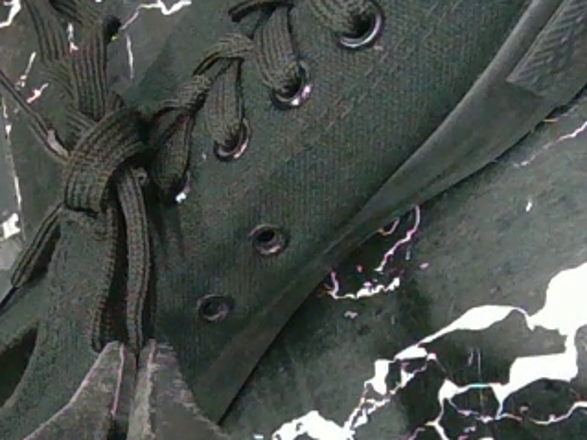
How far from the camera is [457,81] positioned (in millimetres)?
151

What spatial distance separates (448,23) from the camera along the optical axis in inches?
5.75

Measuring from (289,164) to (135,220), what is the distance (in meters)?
0.034

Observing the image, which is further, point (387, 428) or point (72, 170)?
point (387, 428)

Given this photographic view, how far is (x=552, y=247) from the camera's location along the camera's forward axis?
0.170 meters

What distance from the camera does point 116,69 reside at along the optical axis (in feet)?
0.875

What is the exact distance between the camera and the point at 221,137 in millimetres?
160

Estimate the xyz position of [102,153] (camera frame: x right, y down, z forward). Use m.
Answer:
(-0.041, -0.014, 0.166)

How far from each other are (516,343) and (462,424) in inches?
0.83

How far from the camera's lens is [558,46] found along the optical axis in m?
0.153

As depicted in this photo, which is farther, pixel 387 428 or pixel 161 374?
pixel 387 428

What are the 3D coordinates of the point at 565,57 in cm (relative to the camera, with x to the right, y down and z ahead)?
(4.9, -2.9, 15.6)

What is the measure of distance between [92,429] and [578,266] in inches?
4.29

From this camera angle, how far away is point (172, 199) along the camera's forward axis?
0.539 feet

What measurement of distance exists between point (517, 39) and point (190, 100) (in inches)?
2.51

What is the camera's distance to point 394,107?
15.1 centimetres

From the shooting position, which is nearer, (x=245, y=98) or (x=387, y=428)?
(x=245, y=98)

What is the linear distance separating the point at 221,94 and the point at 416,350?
73 millimetres

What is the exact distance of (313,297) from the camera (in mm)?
204

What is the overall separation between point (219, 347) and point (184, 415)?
81mm

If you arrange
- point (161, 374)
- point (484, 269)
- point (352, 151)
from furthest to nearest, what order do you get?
point (484, 269)
point (352, 151)
point (161, 374)

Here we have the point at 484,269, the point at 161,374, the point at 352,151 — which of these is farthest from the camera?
the point at 484,269

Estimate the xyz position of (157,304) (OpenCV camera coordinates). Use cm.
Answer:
(-2.9, 1.8, 16.6)
